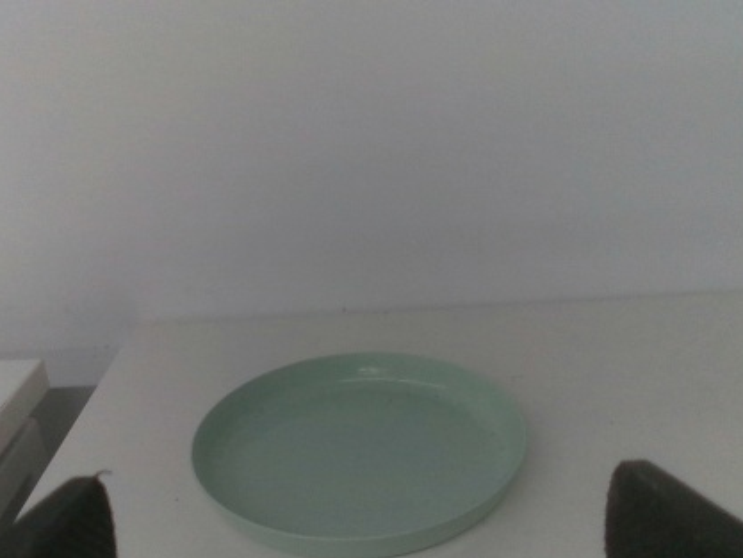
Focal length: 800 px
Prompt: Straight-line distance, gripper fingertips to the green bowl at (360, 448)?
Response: 14 inches.

